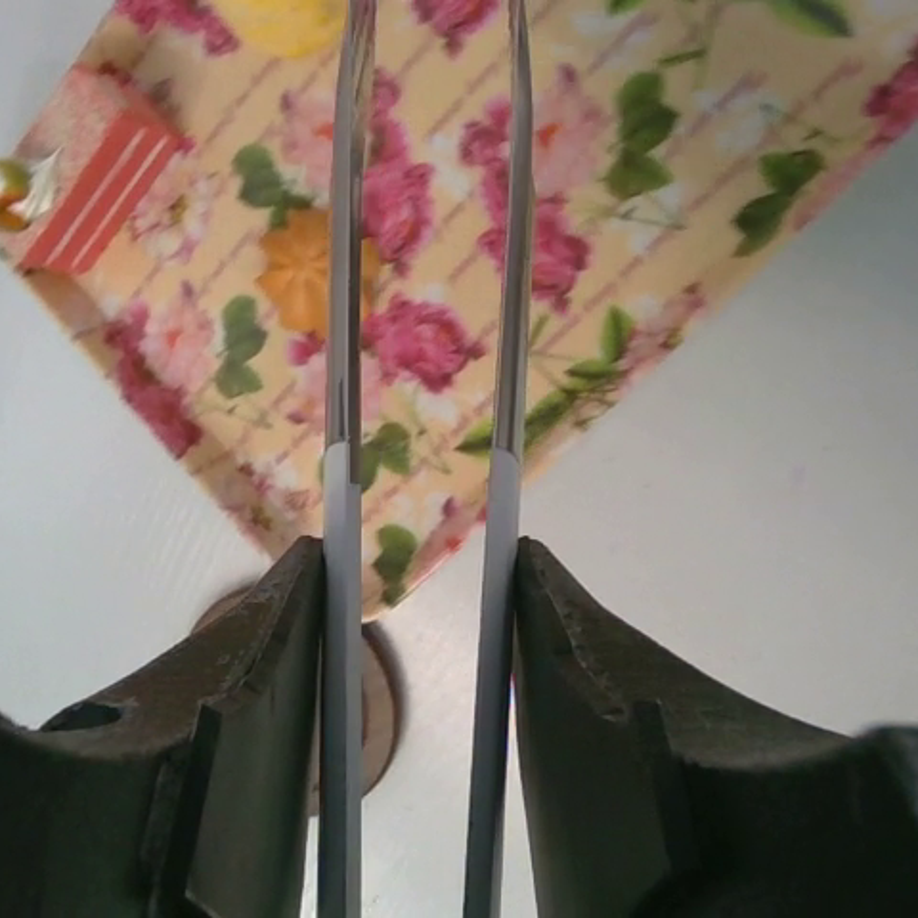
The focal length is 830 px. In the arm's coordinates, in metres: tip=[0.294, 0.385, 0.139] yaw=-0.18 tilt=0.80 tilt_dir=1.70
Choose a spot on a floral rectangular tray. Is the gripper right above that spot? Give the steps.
Floral rectangular tray: at (720, 104)
Spot straight below the gripper: (533, 464)
Error right in the picture ~ 0.052 m
Error up in the picture ~ 0.107 m
Picture right, in the arm's axes = (cos(yaw), sin(yaw)) = (cos(-0.18), sin(-0.18)) = (0.984, -0.179)
Picture up, in the arm's axes = (-sin(yaw), cos(yaw)) = (0.179, 0.984)
Move = error right * picture right + error up * picture up = 0.052 * (0.984, -0.179) + 0.107 * (0.179, 0.984) = (0.070, 0.096) m
Target = tip + move = (0.294, 0.385) + (0.070, 0.096) = (0.364, 0.481) m
Distance to move = sqrt(0.070**2 + 0.096**2) = 0.119 m
Lined up (within 0.02 m)? 0.119 >= 0.02, so no
